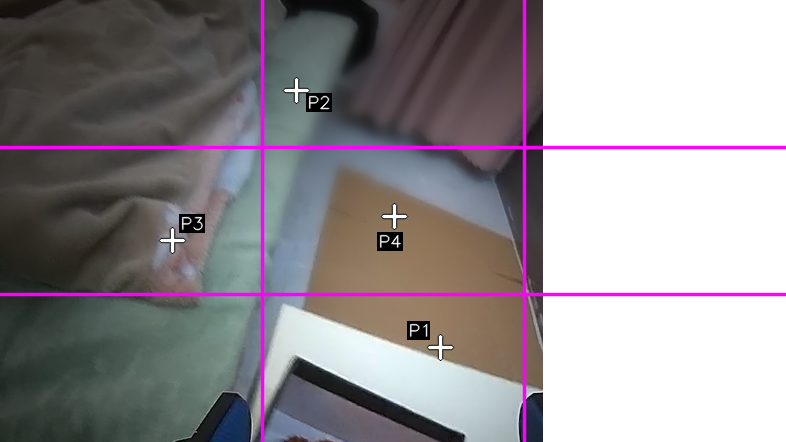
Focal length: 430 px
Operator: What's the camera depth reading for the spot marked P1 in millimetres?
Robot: Roughly 905 mm.
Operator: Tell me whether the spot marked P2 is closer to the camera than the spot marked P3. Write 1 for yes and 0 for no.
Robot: 0
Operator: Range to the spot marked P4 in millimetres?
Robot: Roughly 1260 mm.
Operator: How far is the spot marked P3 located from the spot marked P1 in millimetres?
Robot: Roughly 822 mm.
